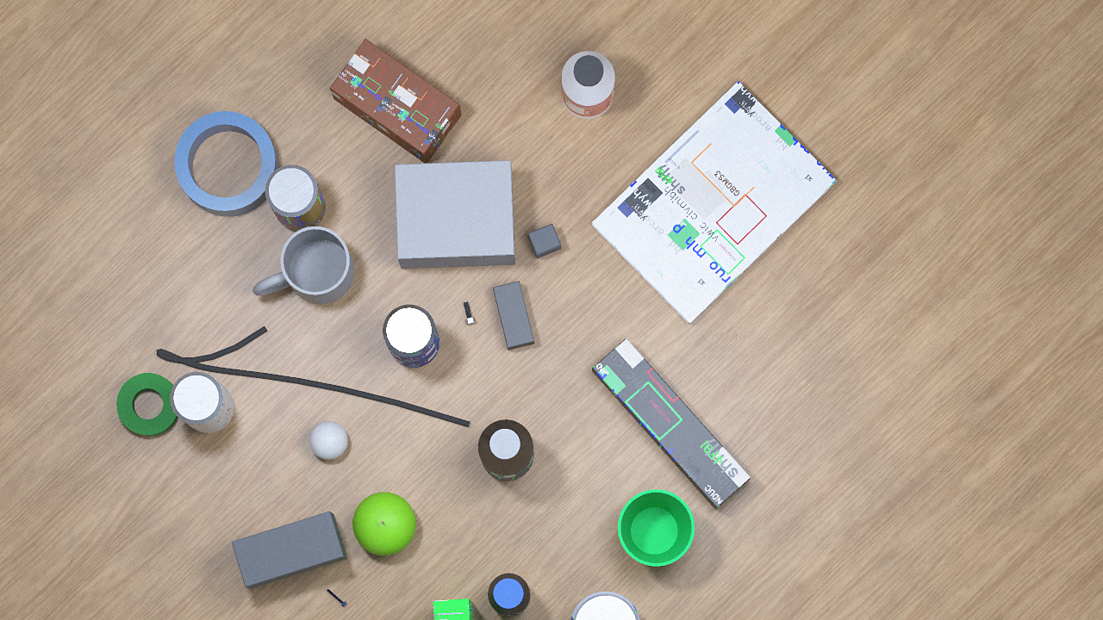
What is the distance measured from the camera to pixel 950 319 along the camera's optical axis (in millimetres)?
3811

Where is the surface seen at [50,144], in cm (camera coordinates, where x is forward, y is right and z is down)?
(383.2, -52.2, -17.3)

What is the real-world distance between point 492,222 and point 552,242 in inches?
3.36

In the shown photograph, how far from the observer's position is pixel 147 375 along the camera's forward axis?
378.8 centimetres

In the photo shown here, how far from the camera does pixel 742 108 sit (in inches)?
150.24

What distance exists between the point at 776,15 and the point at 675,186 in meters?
0.213

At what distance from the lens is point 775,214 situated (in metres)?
3.805

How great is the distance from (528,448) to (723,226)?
0.328 meters

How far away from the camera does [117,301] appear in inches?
150.20

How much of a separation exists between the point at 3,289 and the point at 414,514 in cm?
49.0

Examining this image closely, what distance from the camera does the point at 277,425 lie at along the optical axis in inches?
149.68

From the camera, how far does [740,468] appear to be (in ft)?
12.323

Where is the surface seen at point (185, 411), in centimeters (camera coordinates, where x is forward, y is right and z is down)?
(366.9, -36.5, 10.1)

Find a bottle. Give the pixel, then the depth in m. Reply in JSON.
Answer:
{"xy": [506, 449], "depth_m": 3.633}

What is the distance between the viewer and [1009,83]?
3.836m

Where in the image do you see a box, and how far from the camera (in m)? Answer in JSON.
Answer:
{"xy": [454, 214], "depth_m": 3.730}
